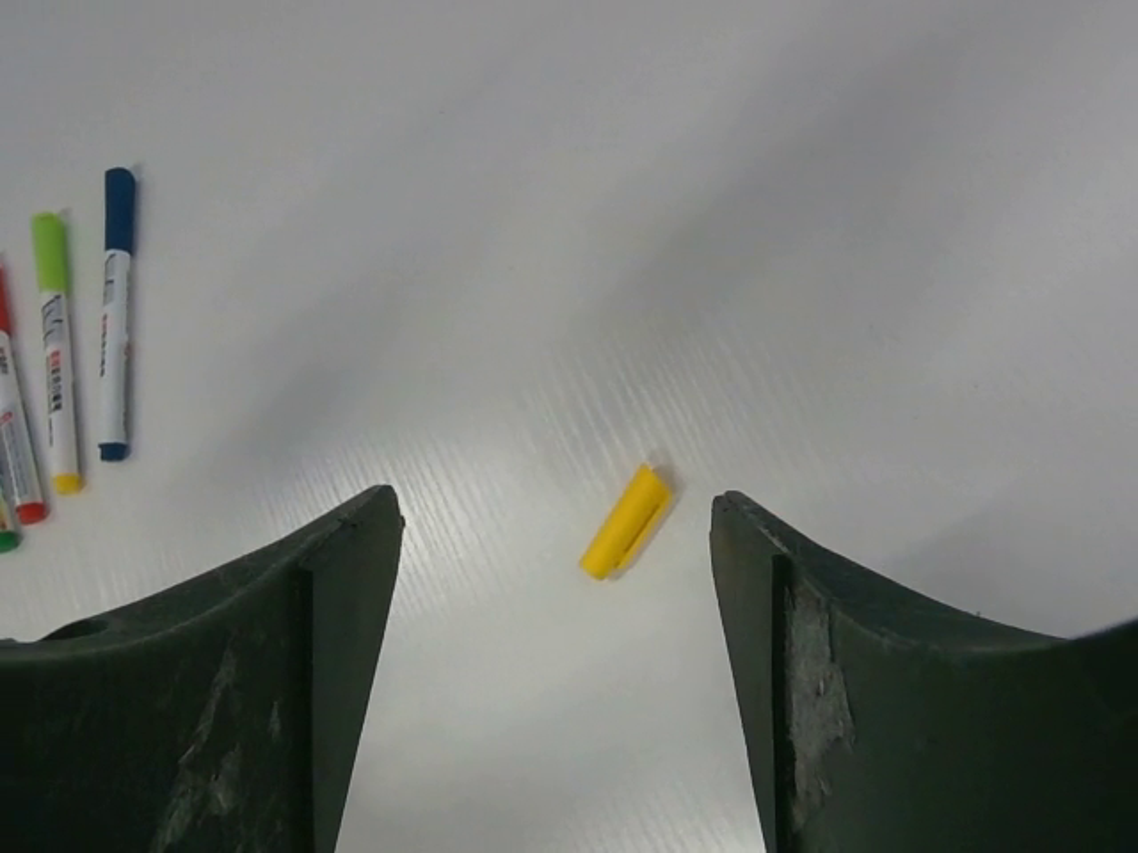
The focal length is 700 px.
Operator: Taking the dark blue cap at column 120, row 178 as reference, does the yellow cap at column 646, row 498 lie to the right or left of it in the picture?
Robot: right
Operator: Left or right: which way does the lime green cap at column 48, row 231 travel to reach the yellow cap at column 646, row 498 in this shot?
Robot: right
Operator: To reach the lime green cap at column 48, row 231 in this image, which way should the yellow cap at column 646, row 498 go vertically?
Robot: up
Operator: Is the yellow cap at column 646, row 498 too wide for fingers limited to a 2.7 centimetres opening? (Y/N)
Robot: N
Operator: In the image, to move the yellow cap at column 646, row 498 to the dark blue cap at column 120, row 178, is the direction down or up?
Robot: up
